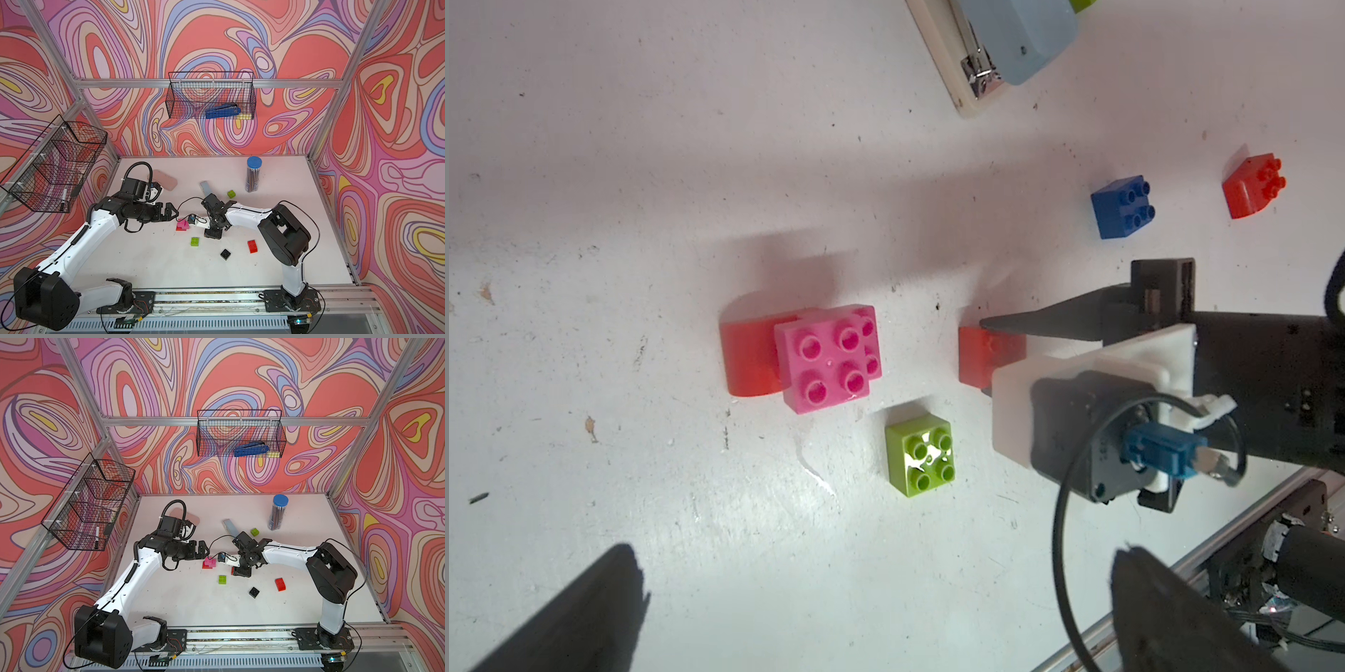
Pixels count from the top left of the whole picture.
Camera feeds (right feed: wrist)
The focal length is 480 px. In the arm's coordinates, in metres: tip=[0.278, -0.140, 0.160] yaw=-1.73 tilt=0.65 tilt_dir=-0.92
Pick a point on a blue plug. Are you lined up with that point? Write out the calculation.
Blue plug: at (1158, 457)
Spot straight below the gripper: (724, 415)
Offset right in the image ≈ 0.107 m
Offset up in the image ≈ 0.004 m
Image right, in the arm's axes = (cos(yaw), sin(yaw)) = (cos(-1.73), sin(-1.73)) = (-0.159, -0.987)
Image up, in the arm's axes = (-sin(yaw), cos(yaw)) = (0.987, -0.159)
Move = offset right * image right + offset up * image up = 0.107 * (-0.159, -0.987) + 0.004 * (0.987, -0.159) = (-0.013, -0.106) m
Target = tip + move = (0.278, -0.140) + (-0.013, -0.106) = (0.265, -0.246) m
Length of the move = sqrt((-0.013)^2 + (-0.106)^2) = 0.107 m
Lined up (within 0.02 m)? 0.107 >= 0.02, so no
